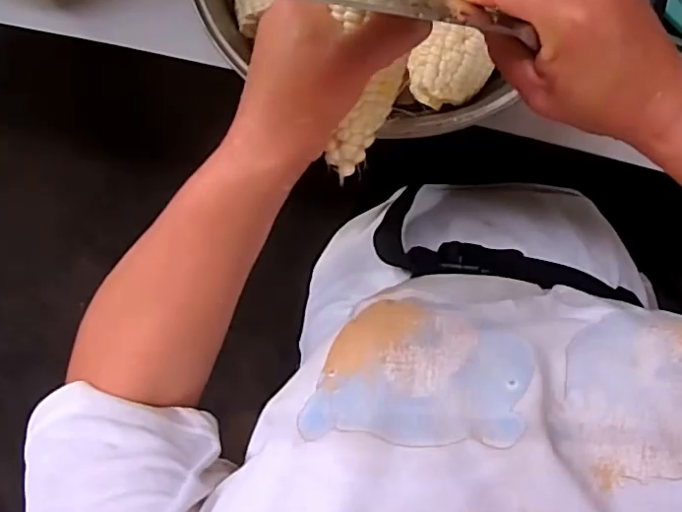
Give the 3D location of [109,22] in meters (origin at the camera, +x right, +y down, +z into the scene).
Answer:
(-0.240, -0.230, 0.550)

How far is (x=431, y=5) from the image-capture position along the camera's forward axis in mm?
288

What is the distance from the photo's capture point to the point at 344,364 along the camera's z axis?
0.873 ft

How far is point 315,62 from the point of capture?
27.8 centimetres

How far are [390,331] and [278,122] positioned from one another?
114 mm

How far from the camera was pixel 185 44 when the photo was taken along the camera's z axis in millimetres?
552

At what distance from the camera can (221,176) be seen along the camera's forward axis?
0.978ft

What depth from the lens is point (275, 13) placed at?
0.296 m

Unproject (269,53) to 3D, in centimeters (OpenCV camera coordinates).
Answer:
(-3.7, -10.2, 29.4)

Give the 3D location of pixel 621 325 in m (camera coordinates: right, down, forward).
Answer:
(0.141, 0.039, 0.283)

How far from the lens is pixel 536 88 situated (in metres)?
0.268

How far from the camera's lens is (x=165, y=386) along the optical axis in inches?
12.95

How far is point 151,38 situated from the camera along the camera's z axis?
550 mm
